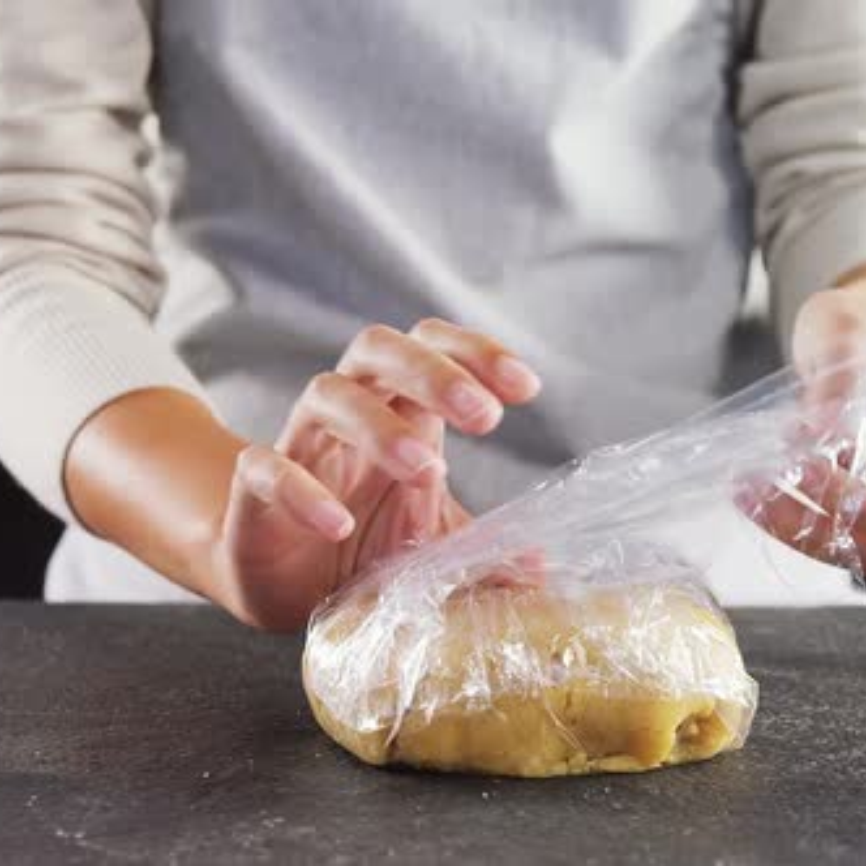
(1) Quick one: depth of the yellow dough, in cm?
Solution: 83cm
(2) Camera distance of the crumpled cling film, in cm?
Solution: 88cm
(3) Depth to point x=760, y=3, please. In cm, please.
Solution: 117cm
(4) Looking at this photo, what's the depth of point x=277, y=311, in cm?
Solution: 113cm
